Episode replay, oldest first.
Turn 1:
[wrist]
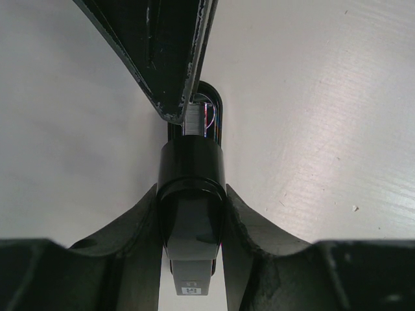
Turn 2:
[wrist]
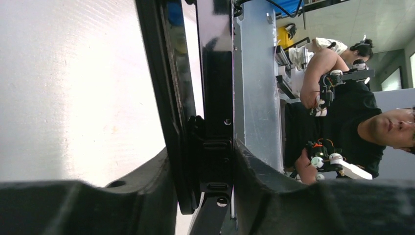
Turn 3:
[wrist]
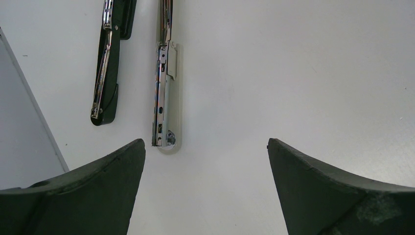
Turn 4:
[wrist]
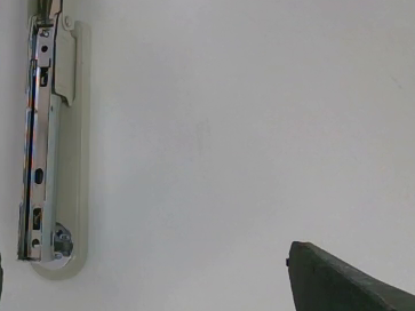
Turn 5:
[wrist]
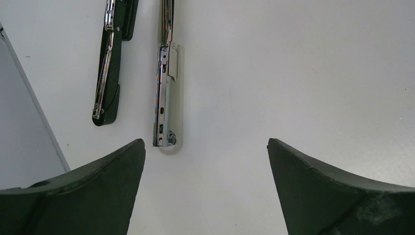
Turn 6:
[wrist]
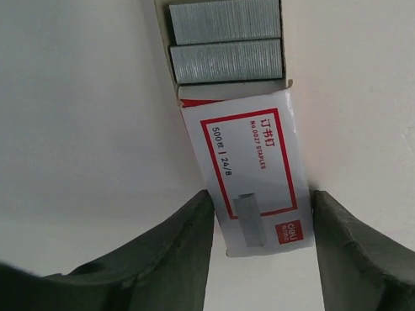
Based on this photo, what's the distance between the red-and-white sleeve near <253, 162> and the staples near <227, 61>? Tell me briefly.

~3.5 cm

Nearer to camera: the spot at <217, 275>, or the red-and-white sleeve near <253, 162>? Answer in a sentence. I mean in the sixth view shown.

The red-and-white sleeve near <253, 162> is closest.

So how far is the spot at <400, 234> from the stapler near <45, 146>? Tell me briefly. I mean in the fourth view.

Best guess: 19.0 cm.

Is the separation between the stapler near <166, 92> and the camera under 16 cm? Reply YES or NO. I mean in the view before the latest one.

NO

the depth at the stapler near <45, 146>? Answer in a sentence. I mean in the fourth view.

I'd estimate 26.5 cm.

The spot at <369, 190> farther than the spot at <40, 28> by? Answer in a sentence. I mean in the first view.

The spot at <369, 190> is farther by 3.6 cm.

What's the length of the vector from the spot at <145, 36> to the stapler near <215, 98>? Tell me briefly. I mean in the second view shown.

3.9 cm or so.

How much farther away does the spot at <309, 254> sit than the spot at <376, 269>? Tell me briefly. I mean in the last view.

9.6 cm, approximately.

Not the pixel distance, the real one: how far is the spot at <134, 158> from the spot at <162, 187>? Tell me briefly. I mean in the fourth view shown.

Just about 2.4 cm.

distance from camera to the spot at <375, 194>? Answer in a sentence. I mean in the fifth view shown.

It's 5.5 cm away.

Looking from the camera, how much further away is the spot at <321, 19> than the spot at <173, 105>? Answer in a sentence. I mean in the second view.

It's 363.3 cm deeper.

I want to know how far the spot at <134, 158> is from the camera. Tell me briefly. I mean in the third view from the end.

28.3 cm, roughly.

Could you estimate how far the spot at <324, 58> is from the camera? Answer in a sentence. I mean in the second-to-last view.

It's roughly 24.2 cm from the lens.

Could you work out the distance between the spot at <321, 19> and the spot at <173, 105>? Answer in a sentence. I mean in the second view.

They're about 451.7 cm apart.

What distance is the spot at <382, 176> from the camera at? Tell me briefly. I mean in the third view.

About 22.3 cm.

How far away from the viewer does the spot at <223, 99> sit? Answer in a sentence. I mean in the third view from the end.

It's 27.7 cm away.

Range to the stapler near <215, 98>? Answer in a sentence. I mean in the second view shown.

That's 9.6 cm.

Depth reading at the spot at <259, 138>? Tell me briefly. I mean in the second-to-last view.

Roughly 26.2 cm.

